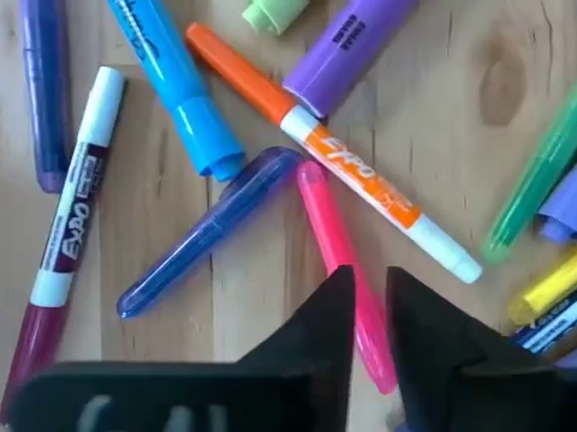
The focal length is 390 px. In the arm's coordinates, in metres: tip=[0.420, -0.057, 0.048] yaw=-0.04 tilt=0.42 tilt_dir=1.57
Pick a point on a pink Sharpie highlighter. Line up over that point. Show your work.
Pink Sharpie highlighter: pixel (331, 233)
Going straight down, the gripper lands at: (369, 277)
Error right in the image ≈ -0.014 m
Error up in the image ≈ 0.016 m
Image right, in the arm's axes = (cos(yaw), sin(yaw)) = (cos(-0.04), sin(-0.04)) = (0.999, -0.040)
Image up, in the arm's axes = (-sin(yaw), cos(yaw)) = (0.040, 0.999)
Move = error right · image right + error up · image up = -0.014 · (0.999, -0.040) + 0.016 · (0.040, 0.999) = (-0.013, 0.017) m
Goal = tip + move = (0.420, -0.057) + (-0.013, 0.017) = (0.407, -0.040) m
Length of the move = √((-0.013)² + 0.017²) = 0.021 m
Lined up before moving (within 0.02 m)? 0.021 ≥ 0.02, so no
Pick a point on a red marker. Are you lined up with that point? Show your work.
Red marker: pixel (42, 319)
Going straight down, the gripper lands at: (369, 277)
Error right in the image ≈ -0.118 m
Error up in the image ≈ -0.015 m
Image right, in the arm's axes = (cos(yaw), sin(yaw)) = (cos(-0.04), sin(-0.04)) = (0.999, -0.040)
Image up, in the arm's axes = (-sin(yaw), cos(yaw)) = (0.040, 0.999)
Move = error right · image right + error up · image up = -0.118 · (0.999, -0.040) + (-0.015) · (0.040, 0.999) = (-0.118, -0.010) m
Goal = tip + move = (0.420, -0.057) + (-0.118, -0.010) = (0.302, -0.067) m
Length of the move = √((-0.118)² + (-0.010)²) = 0.118 m
Lined up (within 0.02 m)? 0.118 ≥ 0.02, so no
